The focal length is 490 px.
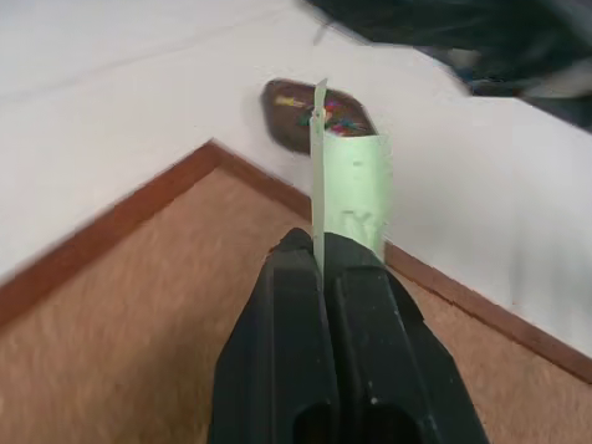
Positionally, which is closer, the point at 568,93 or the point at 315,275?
the point at 315,275

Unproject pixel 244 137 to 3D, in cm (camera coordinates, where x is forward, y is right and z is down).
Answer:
(34.6, -3.7, -6.0)

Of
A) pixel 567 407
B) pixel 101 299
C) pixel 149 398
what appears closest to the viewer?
pixel 149 398

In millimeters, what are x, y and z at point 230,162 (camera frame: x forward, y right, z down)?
(298, -40, -36)

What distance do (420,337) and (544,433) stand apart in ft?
0.668

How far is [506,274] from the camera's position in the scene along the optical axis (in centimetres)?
32.2

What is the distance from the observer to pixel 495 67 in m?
0.182

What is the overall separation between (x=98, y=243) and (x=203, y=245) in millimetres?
49

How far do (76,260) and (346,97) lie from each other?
0.292 meters

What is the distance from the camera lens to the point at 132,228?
0.231 metres

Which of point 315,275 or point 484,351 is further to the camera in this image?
point 484,351

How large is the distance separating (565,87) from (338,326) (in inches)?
6.45

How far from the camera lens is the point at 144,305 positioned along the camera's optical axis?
0.203 metres

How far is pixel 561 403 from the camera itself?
0.248m

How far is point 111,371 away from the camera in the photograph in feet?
0.583

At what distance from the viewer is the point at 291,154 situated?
0.350m

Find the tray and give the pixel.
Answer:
(287,121)

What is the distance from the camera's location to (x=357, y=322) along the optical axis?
66 millimetres
